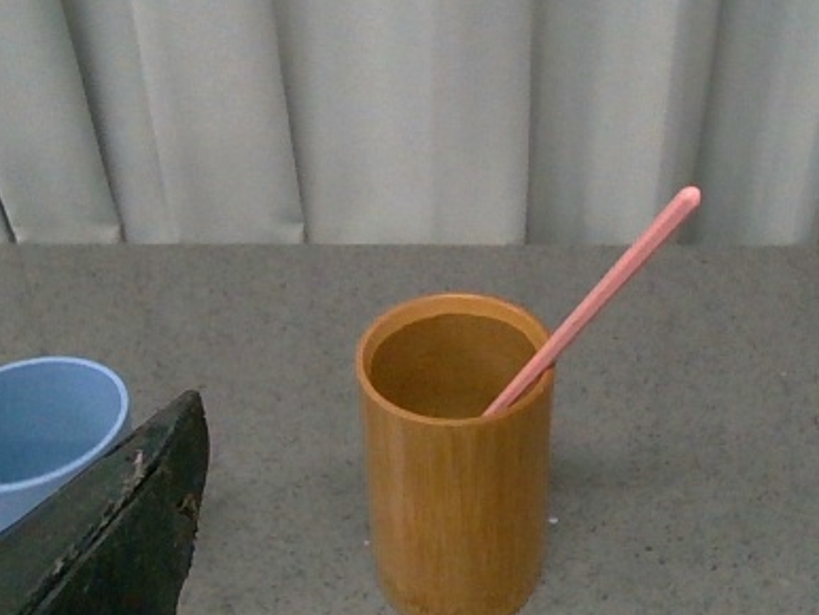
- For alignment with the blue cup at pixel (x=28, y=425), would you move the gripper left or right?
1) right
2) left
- 2
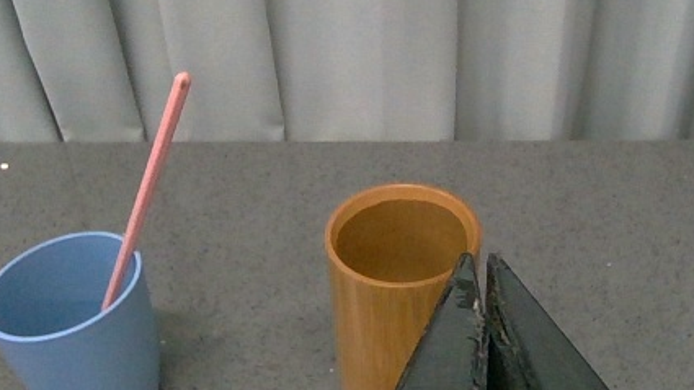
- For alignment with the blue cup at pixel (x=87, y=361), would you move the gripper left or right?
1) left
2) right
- 1
